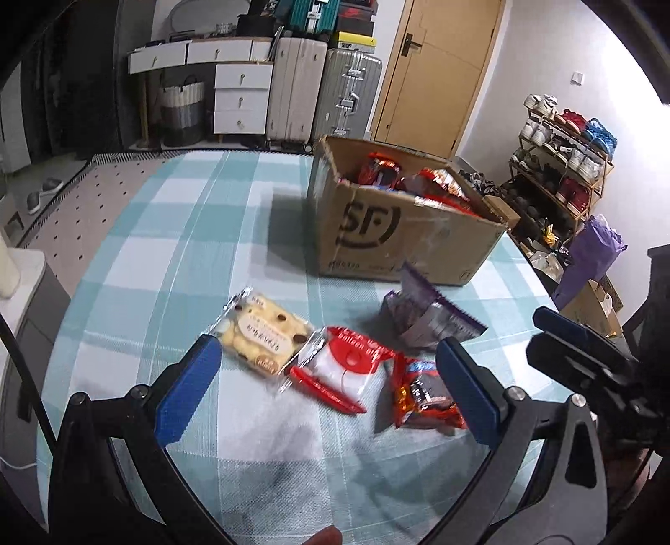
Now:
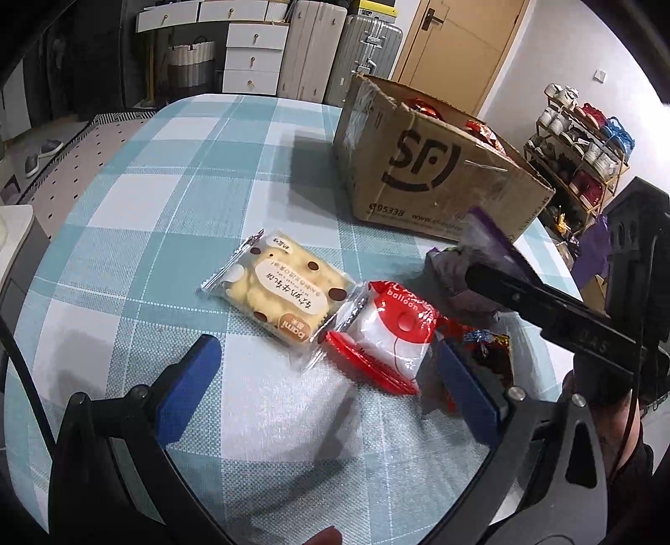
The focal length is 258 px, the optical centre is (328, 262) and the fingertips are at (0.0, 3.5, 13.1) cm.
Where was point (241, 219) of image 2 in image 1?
[228, 278]
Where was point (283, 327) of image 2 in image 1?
[259, 364]
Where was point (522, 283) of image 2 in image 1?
[449, 324]
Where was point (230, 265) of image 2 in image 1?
[220, 319]
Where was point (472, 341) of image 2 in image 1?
[412, 371]
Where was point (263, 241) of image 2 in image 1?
[244, 300]
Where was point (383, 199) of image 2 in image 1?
[340, 257]
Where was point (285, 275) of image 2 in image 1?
[260, 326]
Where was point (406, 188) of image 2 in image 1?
[358, 247]
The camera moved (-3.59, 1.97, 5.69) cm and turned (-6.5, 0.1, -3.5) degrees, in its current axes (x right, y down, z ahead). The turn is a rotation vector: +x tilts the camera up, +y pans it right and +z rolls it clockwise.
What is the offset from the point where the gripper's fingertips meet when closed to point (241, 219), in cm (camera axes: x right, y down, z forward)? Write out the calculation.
In image 1: (228, 278)
Lens distortion: too large to triangulate
Depth by eye ≈ 22.3 cm
Right of the camera ≈ -7.9 cm
Down from the camera ≈ -3.9 cm
Offset = (right, down, depth) − fingertips = (-7.9, -3.9, 22.3) − (0.0, 3.5, 13.1) = (-7.9, -7.4, 9.2) cm
If I closed now, would that point be between the fingertips? no
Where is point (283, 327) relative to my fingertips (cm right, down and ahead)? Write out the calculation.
In image 1: (259, 364)
Lens distortion: too large to triangulate
Depth by eye ≈ 15.1 cm
Right of the camera = (x − centre x) × depth / focal length = (283 − 328) × 15.1 / 258 = -2.6 cm
Down from the camera = (y − centre y) × depth / focal length = (327 − 262) × 15.1 / 258 = 3.8 cm
Offset = (right, down, depth) − fingertips = (-2.6, 3.8, 15.1) − (0.0, 3.5, 13.1) = (-2.6, 0.3, 2.0) cm
If I closed now, would that point be between the fingertips? no
